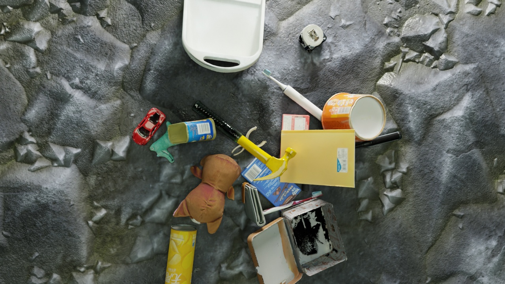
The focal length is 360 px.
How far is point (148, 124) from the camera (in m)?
0.942
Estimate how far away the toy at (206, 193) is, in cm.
94.4
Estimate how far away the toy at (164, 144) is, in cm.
96.6
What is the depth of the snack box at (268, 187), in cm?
101.2
